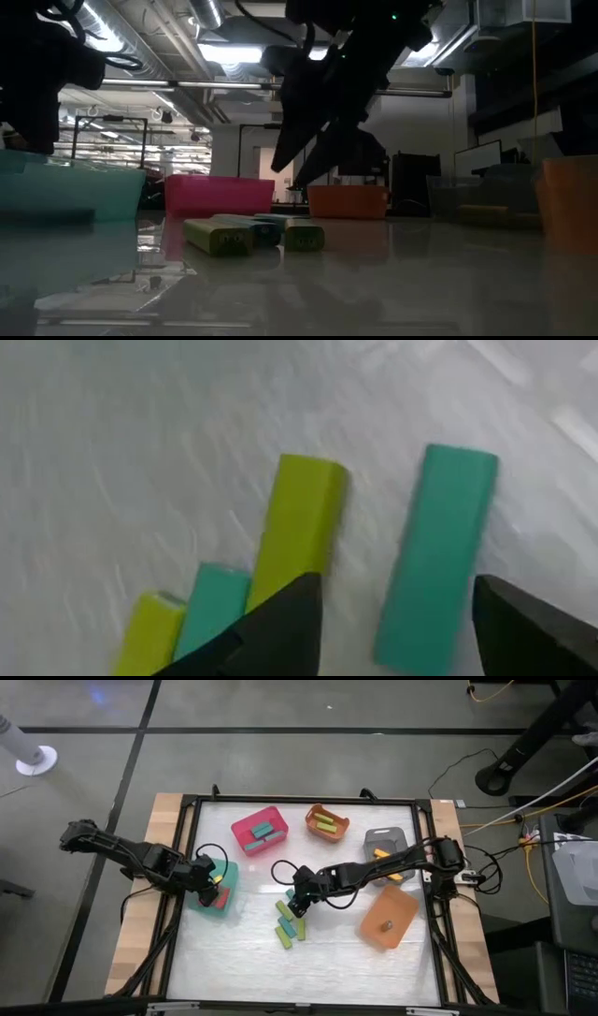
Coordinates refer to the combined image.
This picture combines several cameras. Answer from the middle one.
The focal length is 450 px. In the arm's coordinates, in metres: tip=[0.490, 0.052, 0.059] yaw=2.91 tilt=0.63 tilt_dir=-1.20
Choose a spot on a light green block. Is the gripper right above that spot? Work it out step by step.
Light green block: pixel (295, 527)
Spot straight below the gripper: (438, 591)
Error right in the image ≈ -0.051 m
Error up in the image ≈ 0.023 m
Image right, in the arm's axes = (cos(yaw), sin(yaw)) = (cos(2.91), sin(2.91)) = (-0.973, 0.230)
Image up, in the arm's axes = (-sin(yaw), cos(yaw)) = (-0.230, -0.973)
Move = error right × image right + error up × image up = -0.051 × (-0.973, 0.230) + 0.023 × (-0.230, -0.973) = (0.044, -0.034) m
Target = tip + move = (0.490, 0.052) + (0.044, -0.034) = (0.534, 0.018) m
Length of the move = √(0.044² + (-0.034)²) = 0.056 m
Lined up (within 0.02 m)? 0.056 ≥ 0.02, so no
